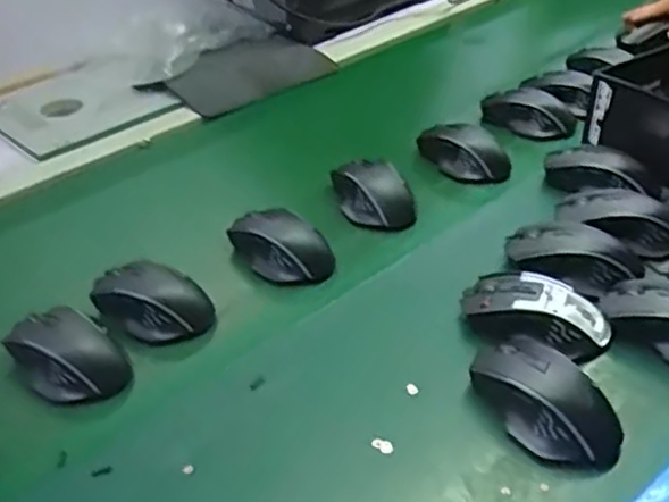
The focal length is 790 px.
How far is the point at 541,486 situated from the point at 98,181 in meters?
0.630

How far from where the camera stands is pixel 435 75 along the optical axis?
121.6 centimetres

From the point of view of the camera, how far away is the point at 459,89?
1.232 meters

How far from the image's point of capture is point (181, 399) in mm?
617

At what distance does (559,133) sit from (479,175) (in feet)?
0.457

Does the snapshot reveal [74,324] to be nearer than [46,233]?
Yes

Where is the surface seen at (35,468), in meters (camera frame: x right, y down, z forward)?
(-0.217, 0.158, 0.568)

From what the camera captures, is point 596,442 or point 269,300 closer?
point 596,442

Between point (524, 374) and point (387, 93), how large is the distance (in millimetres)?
687

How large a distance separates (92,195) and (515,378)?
57.1 cm

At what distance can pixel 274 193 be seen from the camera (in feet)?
3.581

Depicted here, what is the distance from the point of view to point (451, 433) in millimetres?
571

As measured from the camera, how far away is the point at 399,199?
81.4 cm

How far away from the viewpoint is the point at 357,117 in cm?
114.8

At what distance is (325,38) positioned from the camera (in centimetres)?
112.7

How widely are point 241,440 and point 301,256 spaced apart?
204mm

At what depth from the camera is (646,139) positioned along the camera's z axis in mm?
845

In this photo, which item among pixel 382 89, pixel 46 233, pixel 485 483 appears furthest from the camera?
pixel 382 89

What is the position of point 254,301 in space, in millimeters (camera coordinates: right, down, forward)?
(-71, 45, 704)

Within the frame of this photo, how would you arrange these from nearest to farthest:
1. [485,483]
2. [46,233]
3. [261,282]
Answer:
1. [485,483]
2. [261,282]
3. [46,233]

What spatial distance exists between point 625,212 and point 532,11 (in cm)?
67.2

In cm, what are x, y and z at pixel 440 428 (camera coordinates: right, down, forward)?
(7.6, 12.9, 57.5)

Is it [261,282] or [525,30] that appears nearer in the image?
[261,282]
